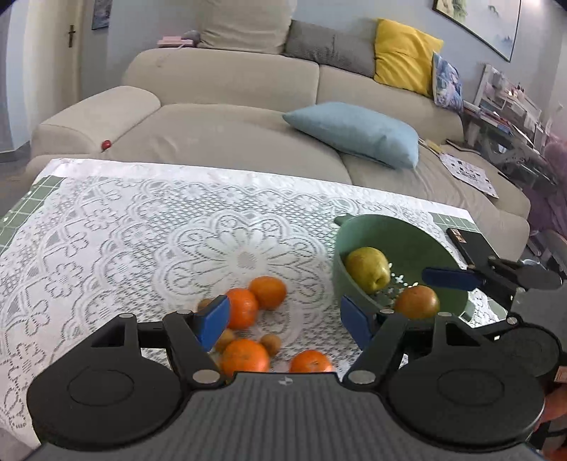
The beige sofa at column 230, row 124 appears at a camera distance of 78.4 centimeters.
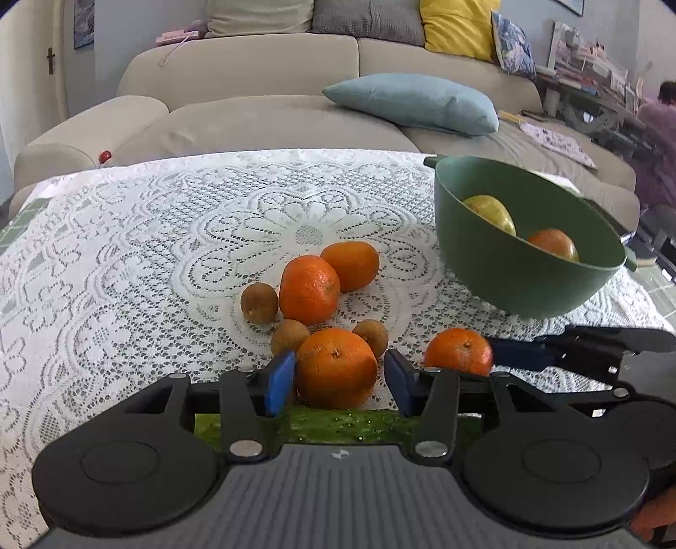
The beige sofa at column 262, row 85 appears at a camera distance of 98.9 centimeters.
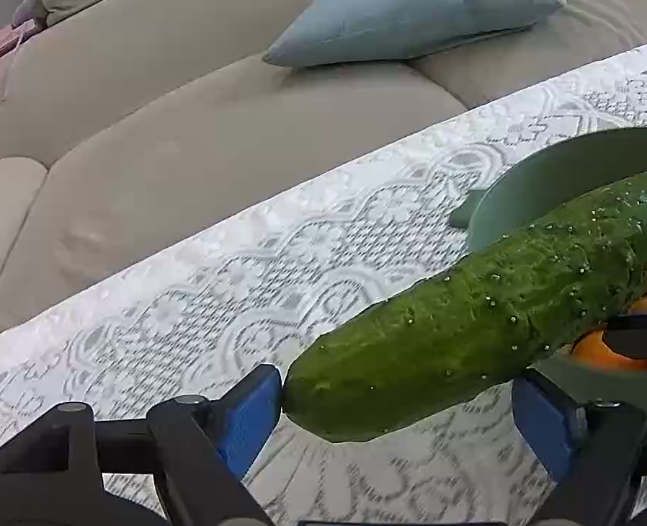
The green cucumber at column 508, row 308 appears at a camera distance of 13.3 centimeters.
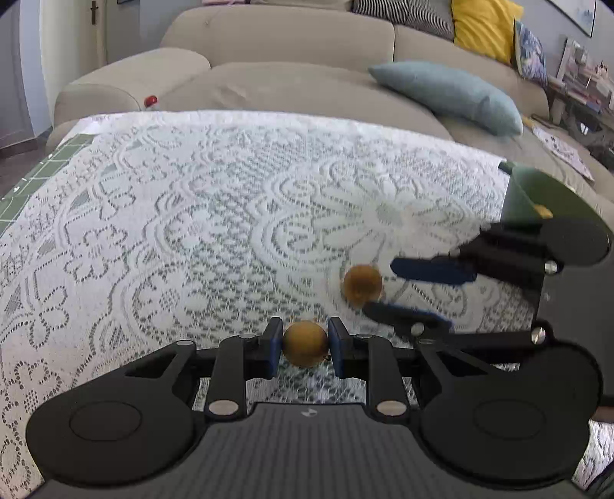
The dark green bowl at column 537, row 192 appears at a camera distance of 26.0 centimeters.
